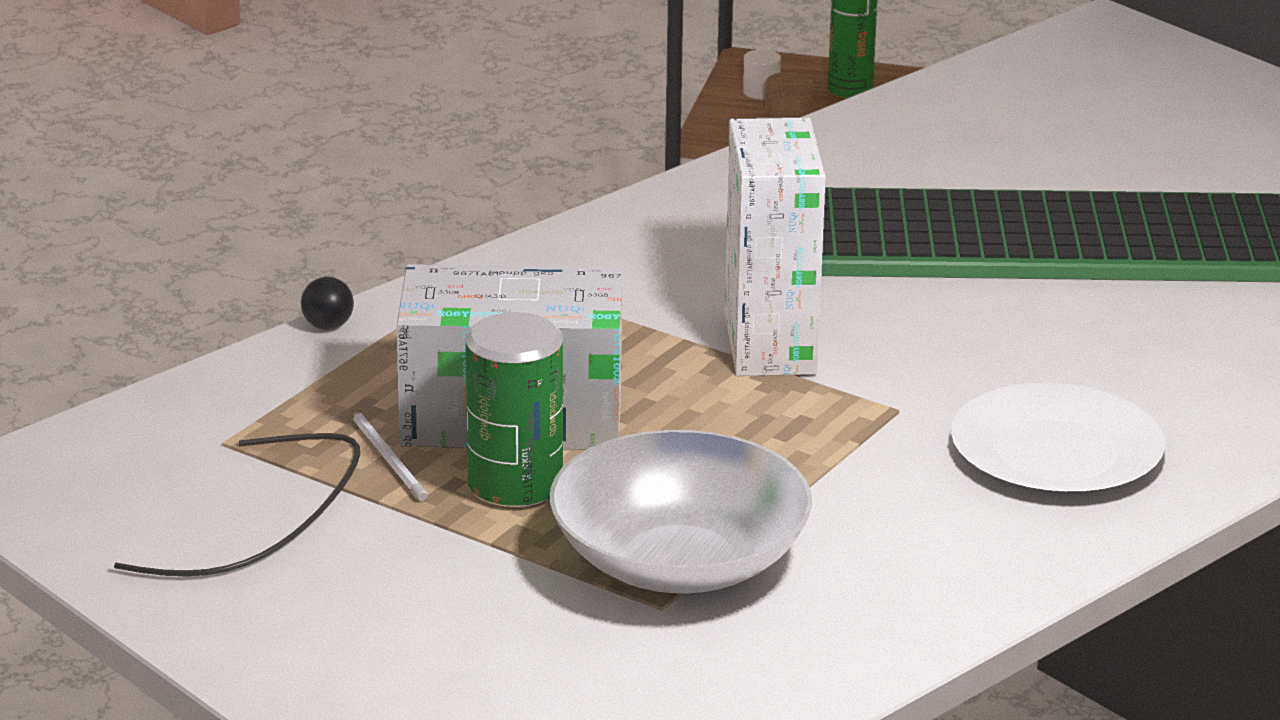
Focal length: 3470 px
how far away is the box at column 774, row 246 from the pencil at column 390, row 457
32 cm
How far are the ball at column 327, row 303 and the bowl at column 680, row 508 from each other?
36 cm
What distance separates the surface at column 502, row 491 from the surface at column 988, row 34?
267 cm
In the actual world, the surface at column 1162, row 248 is how far from the surface at column 1196, row 659?
77 cm
